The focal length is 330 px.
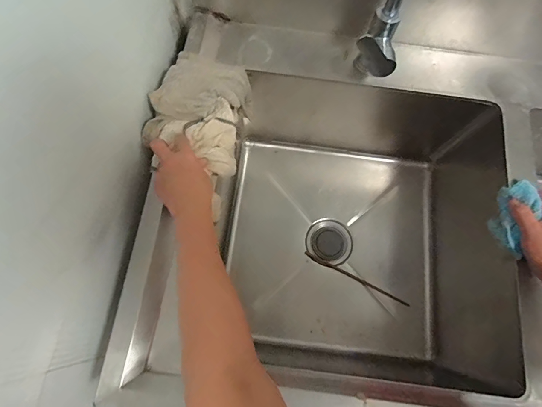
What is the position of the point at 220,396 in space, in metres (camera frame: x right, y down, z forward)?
(-0.046, 0.179, 0.307)

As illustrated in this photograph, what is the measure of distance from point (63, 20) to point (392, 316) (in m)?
0.839

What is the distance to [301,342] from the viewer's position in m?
0.736

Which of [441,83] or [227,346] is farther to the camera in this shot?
[441,83]

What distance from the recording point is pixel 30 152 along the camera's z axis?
16.83 inches

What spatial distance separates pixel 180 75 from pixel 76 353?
448 millimetres

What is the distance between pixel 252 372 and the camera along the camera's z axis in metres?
0.325

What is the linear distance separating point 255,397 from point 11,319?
0.285 m

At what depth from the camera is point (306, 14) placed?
65.2 centimetres

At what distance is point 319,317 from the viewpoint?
31.01 inches

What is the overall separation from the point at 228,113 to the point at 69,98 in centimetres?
23.9

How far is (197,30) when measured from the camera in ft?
2.122

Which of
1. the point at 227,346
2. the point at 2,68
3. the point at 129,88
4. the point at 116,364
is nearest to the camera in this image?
the point at 227,346

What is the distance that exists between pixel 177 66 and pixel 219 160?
0.640 feet

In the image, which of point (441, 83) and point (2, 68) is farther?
point (441, 83)

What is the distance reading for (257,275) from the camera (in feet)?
2.640

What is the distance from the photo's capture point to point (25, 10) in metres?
0.423

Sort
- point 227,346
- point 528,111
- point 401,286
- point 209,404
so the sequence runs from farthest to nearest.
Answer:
point 401,286 > point 528,111 > point 227,346 > point 209,404

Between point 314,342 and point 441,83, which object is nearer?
point 441,83

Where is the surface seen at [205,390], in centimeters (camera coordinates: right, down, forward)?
(-6.2, 17.7, 31.3)

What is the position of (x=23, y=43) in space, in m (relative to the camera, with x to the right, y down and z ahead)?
(-0.319, -0.205, 0.428)

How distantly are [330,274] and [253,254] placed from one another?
0.194 meters

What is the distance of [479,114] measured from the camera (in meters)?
0.778
